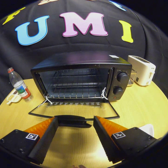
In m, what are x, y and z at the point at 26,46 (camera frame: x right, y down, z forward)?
(-0.456, -0.361, 0.403)

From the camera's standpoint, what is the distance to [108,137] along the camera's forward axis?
0.223ft

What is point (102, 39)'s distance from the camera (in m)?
0.479

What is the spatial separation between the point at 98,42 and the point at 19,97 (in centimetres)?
70.4

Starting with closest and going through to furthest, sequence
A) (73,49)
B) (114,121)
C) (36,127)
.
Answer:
(36,127)
(114,121)
(73,49)

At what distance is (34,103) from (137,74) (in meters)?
0.636

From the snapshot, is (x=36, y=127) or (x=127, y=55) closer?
(x=36, y=127)

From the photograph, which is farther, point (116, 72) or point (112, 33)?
point (112, 33)

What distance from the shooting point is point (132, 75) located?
381 millimetres

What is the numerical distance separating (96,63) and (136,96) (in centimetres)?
31.5

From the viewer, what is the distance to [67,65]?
194mm

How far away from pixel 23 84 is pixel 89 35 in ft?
1.878

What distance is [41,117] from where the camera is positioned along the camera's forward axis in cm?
24.4

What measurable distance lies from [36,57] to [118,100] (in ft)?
2.197

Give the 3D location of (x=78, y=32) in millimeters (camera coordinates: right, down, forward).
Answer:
(-23, -440, 426)

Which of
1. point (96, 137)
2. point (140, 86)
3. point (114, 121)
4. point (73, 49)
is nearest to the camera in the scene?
point (96, 137)

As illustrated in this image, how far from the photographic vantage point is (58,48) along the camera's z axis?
48.5 cm

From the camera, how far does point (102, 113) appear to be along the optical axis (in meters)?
0.269

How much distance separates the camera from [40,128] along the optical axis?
8.3 centimetres

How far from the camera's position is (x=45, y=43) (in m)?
0.436

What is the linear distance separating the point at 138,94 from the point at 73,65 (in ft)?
1.274

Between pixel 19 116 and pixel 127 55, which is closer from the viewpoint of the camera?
pixel 19 116

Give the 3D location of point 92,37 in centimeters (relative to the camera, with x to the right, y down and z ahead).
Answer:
(7.3, -40.7, 46.2)
